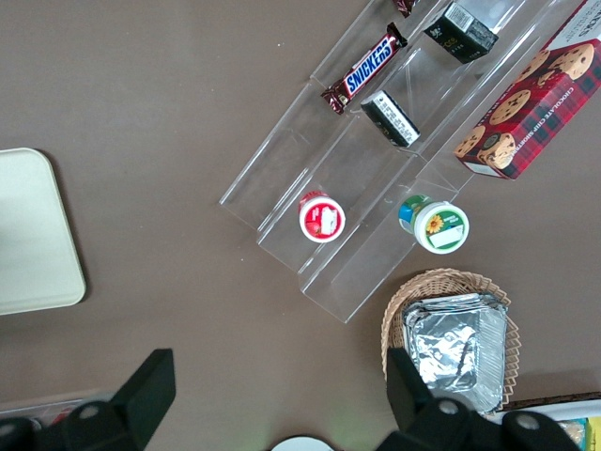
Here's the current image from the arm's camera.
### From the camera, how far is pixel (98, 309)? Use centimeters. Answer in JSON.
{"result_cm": 61.2}

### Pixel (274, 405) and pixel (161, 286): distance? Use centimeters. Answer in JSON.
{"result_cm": 29.2}

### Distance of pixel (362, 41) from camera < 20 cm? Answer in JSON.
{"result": false}

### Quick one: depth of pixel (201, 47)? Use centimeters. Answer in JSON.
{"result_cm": 52.8}

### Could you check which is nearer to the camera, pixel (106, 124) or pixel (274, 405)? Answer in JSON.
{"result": "pixel (106, 124)"}

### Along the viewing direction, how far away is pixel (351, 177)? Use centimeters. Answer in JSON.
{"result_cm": 58.5}

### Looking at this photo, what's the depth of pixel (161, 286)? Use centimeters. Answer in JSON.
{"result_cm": 60.7}

